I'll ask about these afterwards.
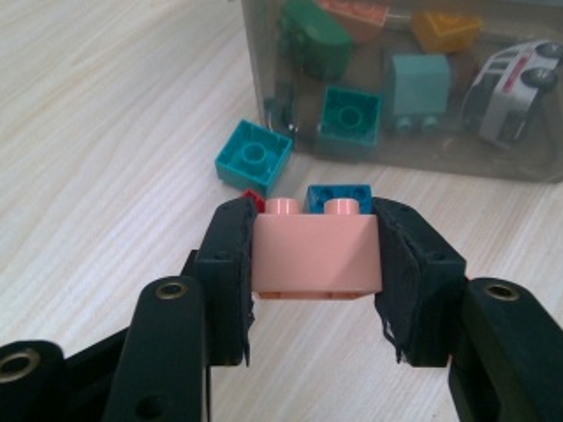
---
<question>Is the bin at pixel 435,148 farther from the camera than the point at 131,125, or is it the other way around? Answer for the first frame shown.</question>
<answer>the point at 131,125</answer>
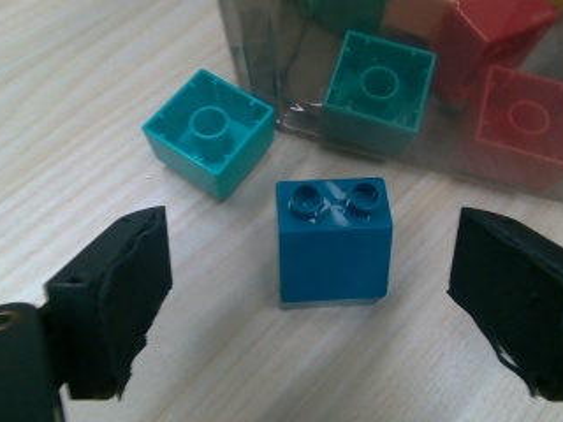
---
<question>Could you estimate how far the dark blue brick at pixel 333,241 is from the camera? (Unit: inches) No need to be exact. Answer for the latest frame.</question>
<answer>4in</answer>
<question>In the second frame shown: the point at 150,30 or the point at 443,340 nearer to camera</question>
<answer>the point at 443,340</answer>
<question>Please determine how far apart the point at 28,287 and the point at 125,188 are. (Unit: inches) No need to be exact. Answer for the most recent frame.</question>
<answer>2in</answer>
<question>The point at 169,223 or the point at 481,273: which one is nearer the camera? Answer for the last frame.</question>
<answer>the point at 481,273</answer>
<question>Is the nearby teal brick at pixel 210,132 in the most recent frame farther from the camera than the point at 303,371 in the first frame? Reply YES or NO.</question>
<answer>NO</answer>
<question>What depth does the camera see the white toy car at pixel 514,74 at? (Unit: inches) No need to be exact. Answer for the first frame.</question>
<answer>6in</answer>
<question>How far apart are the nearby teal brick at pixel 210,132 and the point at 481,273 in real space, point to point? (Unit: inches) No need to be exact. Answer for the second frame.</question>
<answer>4in</answer>
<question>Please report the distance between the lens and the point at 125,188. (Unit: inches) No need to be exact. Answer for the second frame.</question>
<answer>6in</answer>
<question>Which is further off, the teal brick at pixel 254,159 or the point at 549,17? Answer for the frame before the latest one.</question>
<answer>the teal brick at pixel 254,159</answer>
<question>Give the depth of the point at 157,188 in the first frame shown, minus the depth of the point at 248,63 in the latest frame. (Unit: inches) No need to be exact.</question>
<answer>4in</answer>
